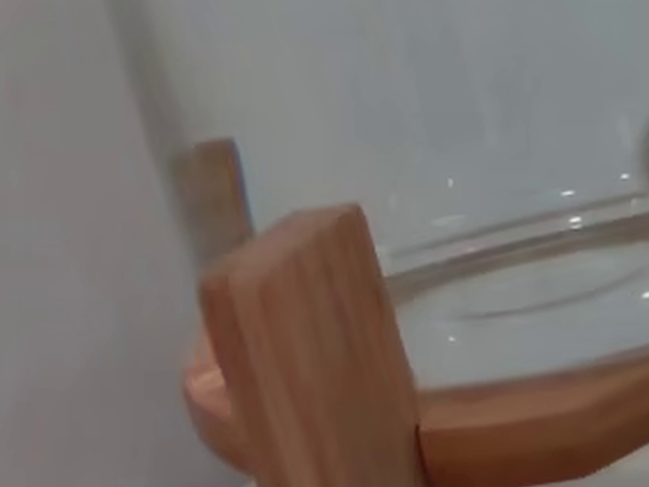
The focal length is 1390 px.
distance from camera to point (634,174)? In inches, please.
10.2 in
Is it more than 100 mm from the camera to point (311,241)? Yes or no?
yes
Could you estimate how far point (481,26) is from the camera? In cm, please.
24.5 cm
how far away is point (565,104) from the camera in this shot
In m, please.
0.251 m
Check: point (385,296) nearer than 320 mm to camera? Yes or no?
yes
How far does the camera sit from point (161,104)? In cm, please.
27.6 cm
